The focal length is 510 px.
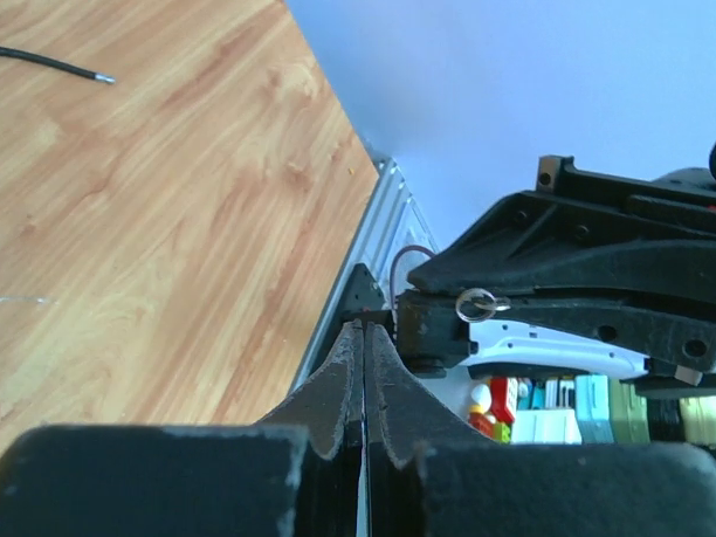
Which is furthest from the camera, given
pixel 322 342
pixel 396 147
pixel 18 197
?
pixel 396 147

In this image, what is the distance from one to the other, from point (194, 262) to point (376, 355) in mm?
332

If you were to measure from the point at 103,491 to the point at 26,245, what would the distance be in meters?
0.332

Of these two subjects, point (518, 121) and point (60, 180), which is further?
point (518, 121)

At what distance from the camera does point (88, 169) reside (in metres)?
0.349

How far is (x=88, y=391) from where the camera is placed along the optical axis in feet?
1.069

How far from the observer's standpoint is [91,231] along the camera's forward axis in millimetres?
344

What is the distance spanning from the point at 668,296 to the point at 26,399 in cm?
33.7

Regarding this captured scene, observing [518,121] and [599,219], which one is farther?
[518,121]

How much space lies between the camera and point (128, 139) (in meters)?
0.379

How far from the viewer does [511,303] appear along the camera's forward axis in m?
0.198

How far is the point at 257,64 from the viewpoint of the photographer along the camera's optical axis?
0.525 metres

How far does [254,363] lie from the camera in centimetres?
45.8

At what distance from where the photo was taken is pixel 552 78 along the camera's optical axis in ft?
1.999

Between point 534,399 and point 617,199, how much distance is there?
4306 mm

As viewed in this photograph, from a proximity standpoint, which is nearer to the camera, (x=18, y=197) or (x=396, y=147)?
(x=18, y=197)

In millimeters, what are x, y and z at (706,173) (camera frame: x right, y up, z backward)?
(193, 52, -274)

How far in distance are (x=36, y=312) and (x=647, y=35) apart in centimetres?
63.1

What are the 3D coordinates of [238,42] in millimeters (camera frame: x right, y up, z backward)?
(-118, 223, -503)

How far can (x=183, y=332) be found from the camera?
1.300 ft

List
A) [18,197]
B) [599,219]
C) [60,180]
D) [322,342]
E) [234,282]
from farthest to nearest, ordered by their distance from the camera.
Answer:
[322,342]
[234,282]
[60,180]
[18,197]
[599,219]

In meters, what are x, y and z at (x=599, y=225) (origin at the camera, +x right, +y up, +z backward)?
(0.100, 0.018, -0.208)

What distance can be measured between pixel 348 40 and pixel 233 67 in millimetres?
213
